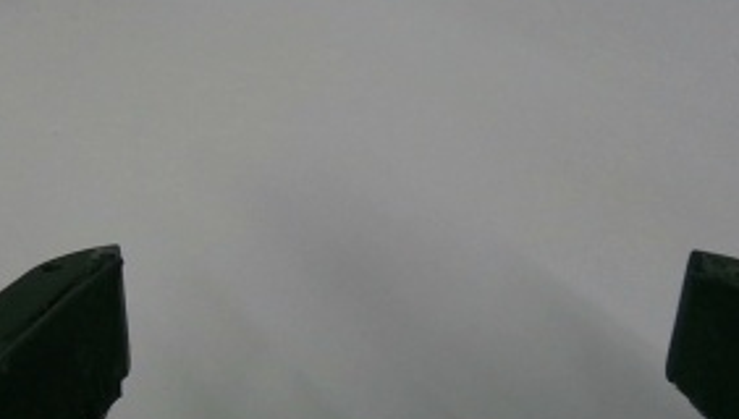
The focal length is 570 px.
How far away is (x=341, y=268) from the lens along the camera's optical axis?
159 millimetres

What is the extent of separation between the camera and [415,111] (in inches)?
7.97

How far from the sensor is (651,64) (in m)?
0.222

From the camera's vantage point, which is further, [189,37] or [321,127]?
[189,37]

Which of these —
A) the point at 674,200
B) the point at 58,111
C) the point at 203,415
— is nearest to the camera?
the point at 203,415

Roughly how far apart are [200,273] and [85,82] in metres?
0.105

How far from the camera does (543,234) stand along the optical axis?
0.552ft

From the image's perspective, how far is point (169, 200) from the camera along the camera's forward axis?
174 millimetres

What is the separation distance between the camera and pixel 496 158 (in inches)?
7.41

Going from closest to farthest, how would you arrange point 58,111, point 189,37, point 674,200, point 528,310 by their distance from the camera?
1. point 528,310
2. point 674,200
3. point 58,111
4. point 189,37

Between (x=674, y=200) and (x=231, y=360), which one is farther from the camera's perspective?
(x=674, y=200)

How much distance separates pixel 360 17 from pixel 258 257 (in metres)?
0.127

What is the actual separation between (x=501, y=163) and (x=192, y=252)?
100 mm

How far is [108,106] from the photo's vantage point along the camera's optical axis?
7.98 inches

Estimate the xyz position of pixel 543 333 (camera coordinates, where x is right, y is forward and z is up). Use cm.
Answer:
(4.4, 14.7, -3.2)

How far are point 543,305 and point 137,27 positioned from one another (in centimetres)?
19.4

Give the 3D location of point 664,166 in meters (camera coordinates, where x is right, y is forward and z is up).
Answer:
(0.094, 0.187, 0.014)

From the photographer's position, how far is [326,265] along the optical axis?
16.0 centimetres

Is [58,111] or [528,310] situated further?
[58,111]

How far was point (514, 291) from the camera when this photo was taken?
6.11 inches

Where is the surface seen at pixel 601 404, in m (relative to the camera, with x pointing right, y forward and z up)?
(0.054, 0.135, -0.046)

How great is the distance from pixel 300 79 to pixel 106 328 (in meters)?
0.151

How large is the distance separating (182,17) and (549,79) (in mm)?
152
